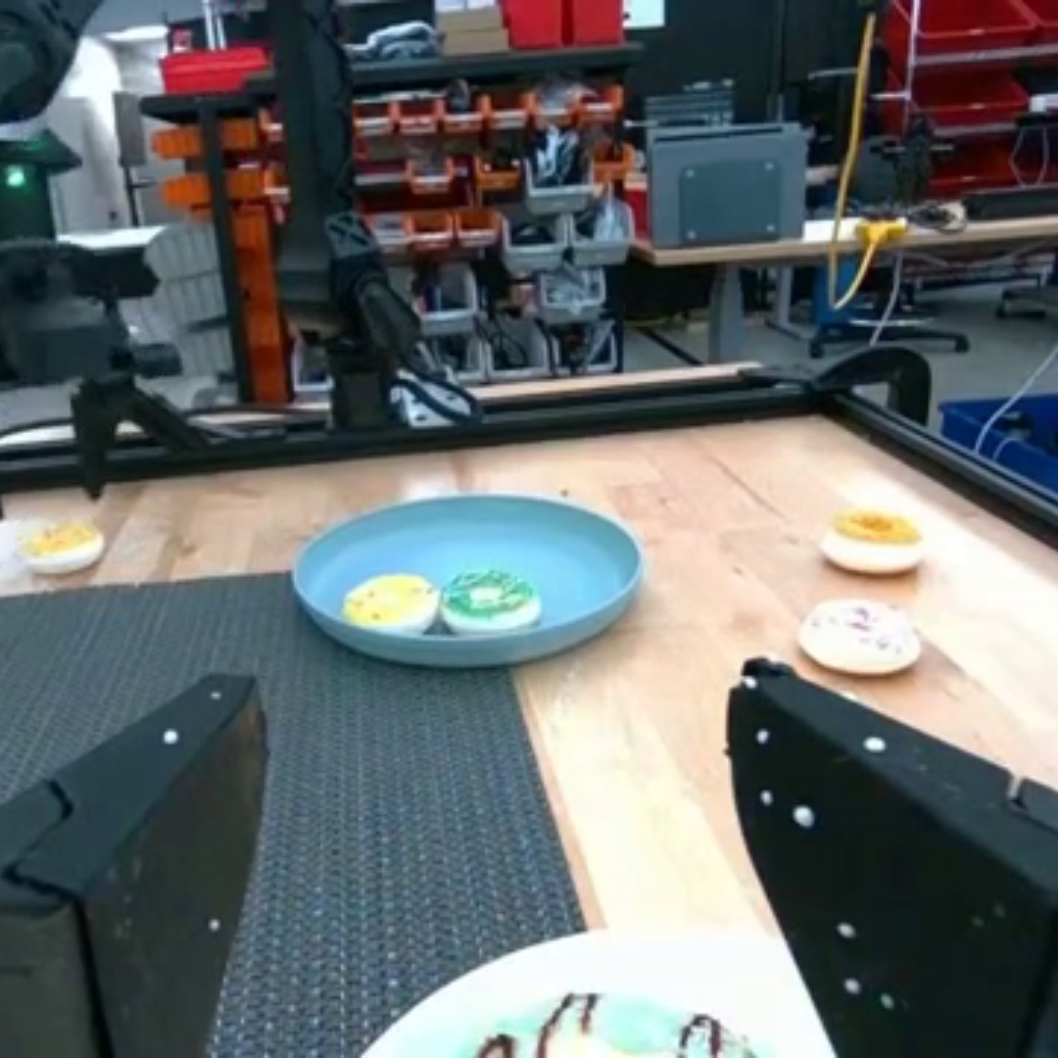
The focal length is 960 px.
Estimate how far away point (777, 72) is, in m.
3.76
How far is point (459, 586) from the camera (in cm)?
48.3
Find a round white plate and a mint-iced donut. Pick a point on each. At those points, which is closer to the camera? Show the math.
Round white plate: at (724, 974), depth ≈ 24.8 cm
Mint-iced donut: at (489, 601), depth ≈ 47.1 cm
Depths: 24.8 < 47.1
Closer to the camera: round white plate
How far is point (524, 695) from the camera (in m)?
0.41
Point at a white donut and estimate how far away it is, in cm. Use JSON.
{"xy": [859, 642], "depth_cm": 40.7}
